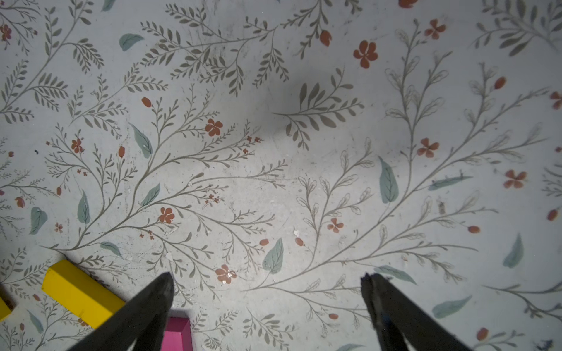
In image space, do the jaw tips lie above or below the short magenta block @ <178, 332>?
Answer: above
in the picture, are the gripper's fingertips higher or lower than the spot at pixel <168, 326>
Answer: higher
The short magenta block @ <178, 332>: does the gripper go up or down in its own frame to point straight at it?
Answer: down
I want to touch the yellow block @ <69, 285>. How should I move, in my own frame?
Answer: left by 0.199 m, then down by 0.090 m, then forward by 0.061 m
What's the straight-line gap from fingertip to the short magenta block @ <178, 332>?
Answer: ~0.154 m
